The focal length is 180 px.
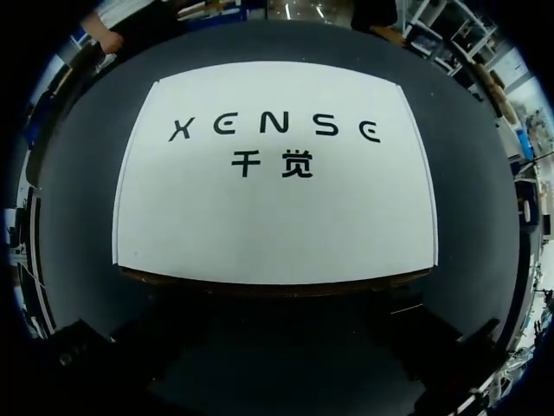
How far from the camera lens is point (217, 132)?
9.0 cm

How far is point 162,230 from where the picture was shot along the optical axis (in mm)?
78

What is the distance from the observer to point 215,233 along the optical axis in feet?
0.26

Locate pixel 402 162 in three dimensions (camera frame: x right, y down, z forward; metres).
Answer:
(0.074, -0.033, 0.094)

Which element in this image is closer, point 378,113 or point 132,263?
point 132,263

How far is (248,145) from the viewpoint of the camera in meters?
0.09

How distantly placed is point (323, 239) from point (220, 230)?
1.89 inches

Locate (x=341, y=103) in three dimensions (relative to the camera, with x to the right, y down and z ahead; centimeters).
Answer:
(3.6, -7.1, 9.7)

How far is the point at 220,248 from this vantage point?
7.9 centimetres

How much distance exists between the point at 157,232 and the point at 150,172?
0.04m

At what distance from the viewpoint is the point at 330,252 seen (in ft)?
0.27

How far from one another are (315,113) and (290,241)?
7.5cm

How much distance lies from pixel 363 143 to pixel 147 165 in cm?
12.9

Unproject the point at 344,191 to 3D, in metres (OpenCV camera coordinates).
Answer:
(0.030, -0.011, 0.088)

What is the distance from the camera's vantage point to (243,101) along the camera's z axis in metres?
0.09

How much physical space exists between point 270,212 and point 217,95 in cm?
8.5

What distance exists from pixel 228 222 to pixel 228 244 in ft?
0.03

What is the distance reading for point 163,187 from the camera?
0.269ft

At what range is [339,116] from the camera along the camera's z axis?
0.314ft
